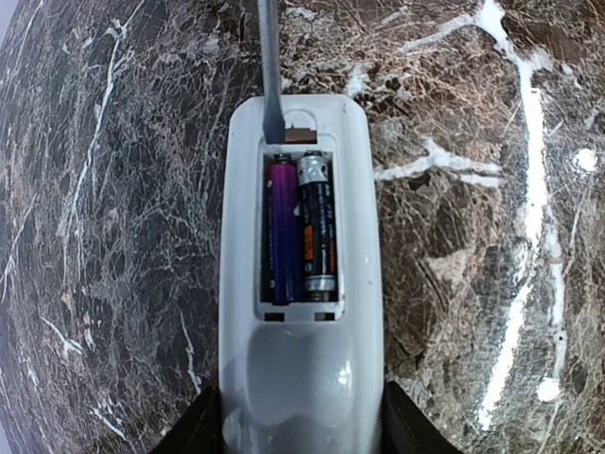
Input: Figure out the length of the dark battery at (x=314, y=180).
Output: roughly 45mm
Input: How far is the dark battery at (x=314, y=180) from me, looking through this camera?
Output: roughly 96mm
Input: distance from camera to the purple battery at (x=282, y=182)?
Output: roughly 96mm
